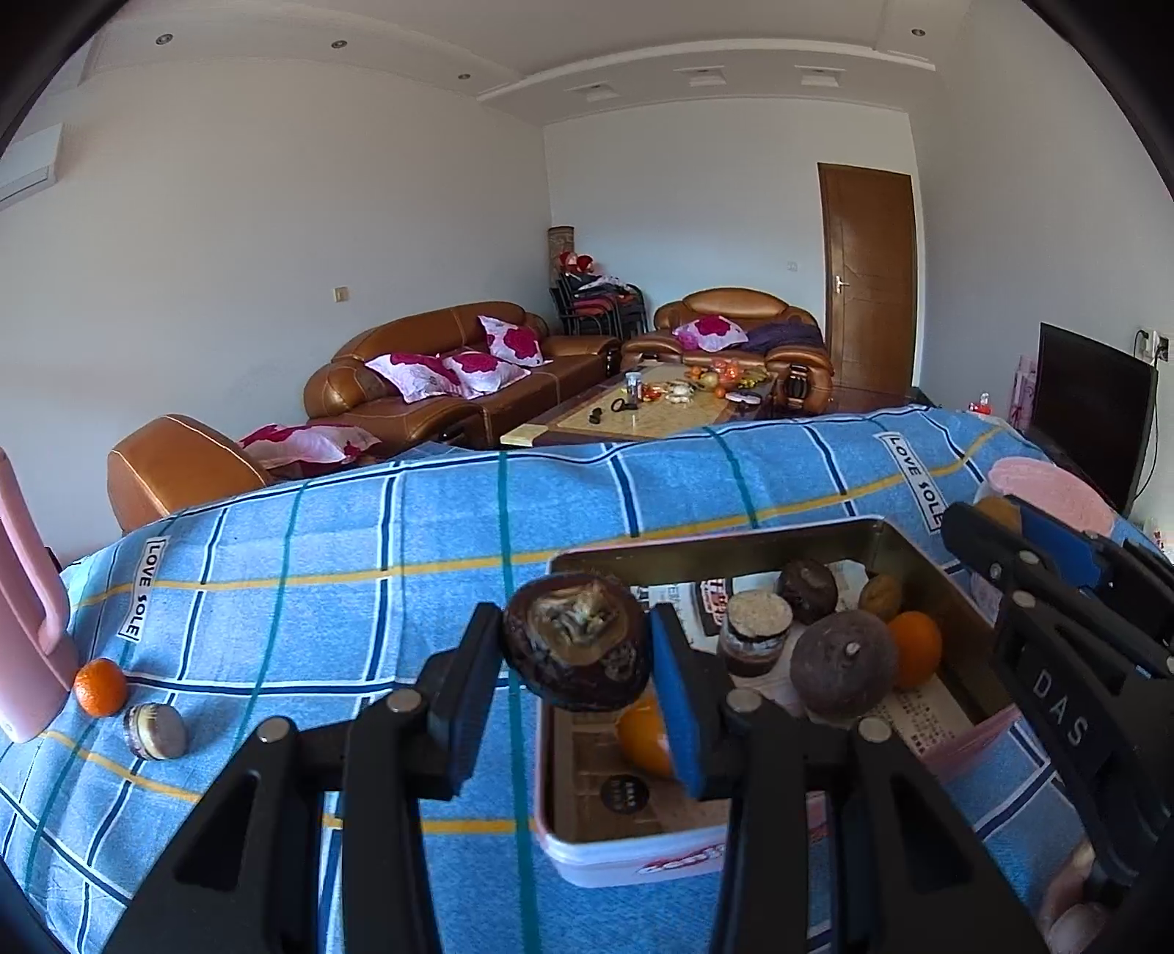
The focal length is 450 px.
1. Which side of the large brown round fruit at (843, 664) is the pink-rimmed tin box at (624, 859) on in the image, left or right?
left
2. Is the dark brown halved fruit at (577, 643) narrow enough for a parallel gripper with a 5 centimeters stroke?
yep
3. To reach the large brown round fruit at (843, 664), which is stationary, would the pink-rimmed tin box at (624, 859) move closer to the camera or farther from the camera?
farther
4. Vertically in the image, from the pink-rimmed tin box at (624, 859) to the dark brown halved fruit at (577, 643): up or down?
up
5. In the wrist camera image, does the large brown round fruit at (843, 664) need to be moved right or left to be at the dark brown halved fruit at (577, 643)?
left
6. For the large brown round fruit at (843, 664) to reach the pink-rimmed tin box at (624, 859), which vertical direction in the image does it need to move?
down
